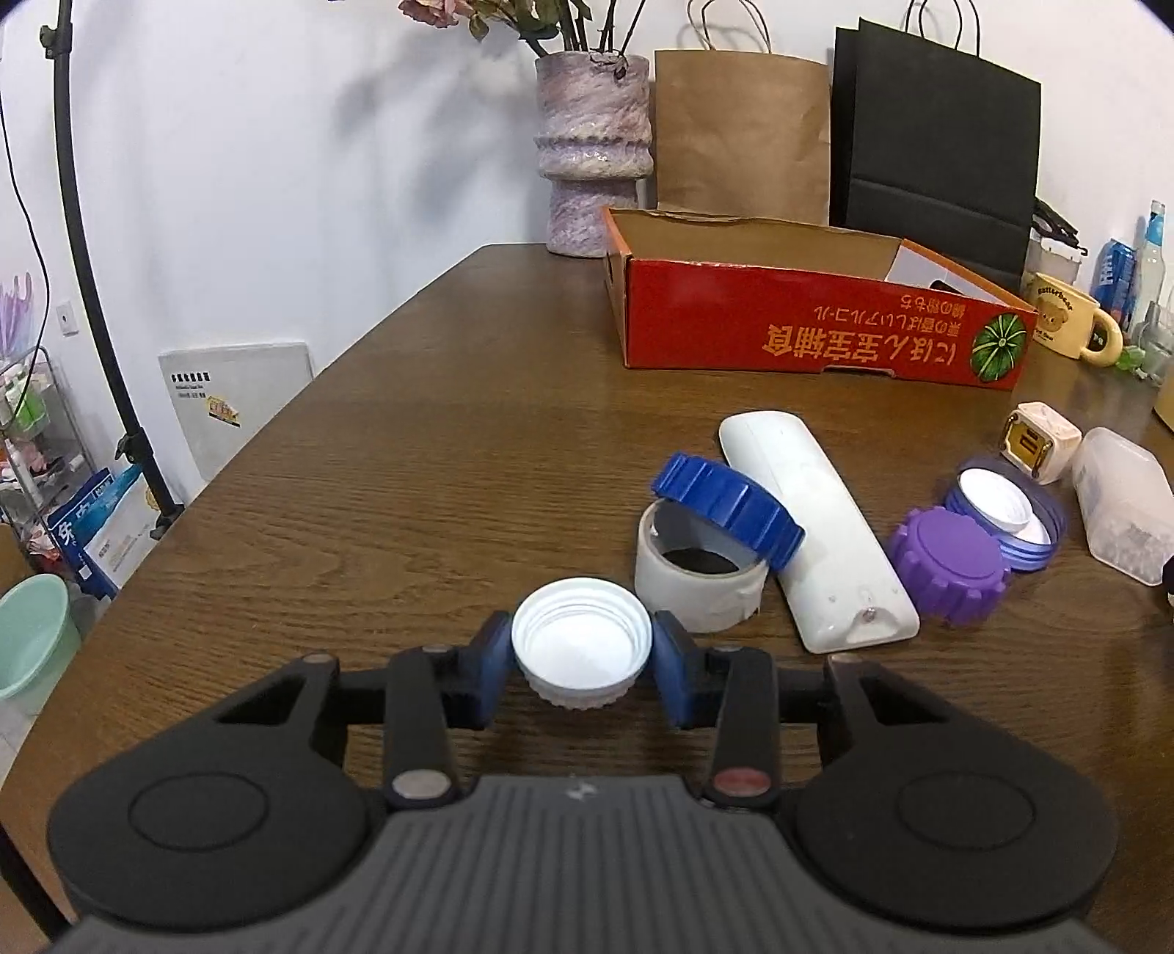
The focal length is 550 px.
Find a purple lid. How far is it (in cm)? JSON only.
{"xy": [952, 568], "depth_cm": 16.7}
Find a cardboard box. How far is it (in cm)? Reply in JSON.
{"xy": [715, 293], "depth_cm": 29.7}
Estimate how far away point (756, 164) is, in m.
0.52
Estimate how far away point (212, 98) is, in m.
0.56
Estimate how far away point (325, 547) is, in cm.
20.5
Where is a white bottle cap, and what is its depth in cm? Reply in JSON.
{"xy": [580, 634], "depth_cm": 14.1}
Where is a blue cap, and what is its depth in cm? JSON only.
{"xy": [715, 492], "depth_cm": 16.2}
